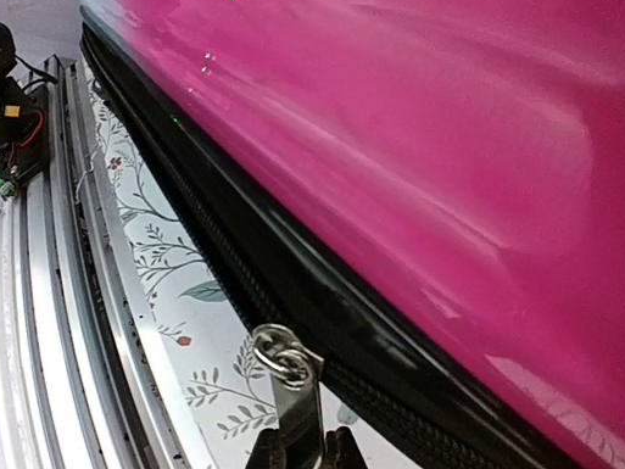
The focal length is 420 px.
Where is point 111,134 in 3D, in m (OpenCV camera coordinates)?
(-0.184, -0.092, 0.343)

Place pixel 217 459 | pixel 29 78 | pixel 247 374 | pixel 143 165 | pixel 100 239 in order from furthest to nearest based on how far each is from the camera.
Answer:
pixel 29 78, pixel 143 165, pixel 100 239, pixel 247 374, pixel 217 459

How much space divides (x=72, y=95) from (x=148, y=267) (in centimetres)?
31.7

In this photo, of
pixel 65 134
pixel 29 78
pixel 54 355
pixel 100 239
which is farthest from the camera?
pixel 29 78

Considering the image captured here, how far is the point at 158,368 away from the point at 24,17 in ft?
1.914

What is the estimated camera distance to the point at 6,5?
428 mm

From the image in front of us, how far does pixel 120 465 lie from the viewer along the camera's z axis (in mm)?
177

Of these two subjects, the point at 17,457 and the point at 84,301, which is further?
the point at 84,301

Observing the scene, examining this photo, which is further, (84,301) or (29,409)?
(84,301)

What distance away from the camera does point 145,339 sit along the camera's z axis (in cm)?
22.0

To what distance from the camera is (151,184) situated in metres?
0.288

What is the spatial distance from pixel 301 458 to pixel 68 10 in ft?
2.205

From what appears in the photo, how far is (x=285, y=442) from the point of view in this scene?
8.0cm

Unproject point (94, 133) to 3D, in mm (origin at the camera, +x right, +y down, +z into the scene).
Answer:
(-210, -98, 354)

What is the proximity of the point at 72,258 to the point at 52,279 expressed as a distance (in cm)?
2.2

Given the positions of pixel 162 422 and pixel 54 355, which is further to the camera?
pixel 54 355

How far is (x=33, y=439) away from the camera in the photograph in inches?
7.46

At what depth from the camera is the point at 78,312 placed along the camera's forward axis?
0.781ft

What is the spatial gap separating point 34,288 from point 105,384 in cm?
10.9

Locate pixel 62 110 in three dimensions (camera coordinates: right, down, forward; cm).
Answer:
(-28.8, -14.4, 40.5)

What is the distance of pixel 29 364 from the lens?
0.722 ft

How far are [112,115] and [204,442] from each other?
31.8 cm

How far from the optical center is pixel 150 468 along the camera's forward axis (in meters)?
0.178
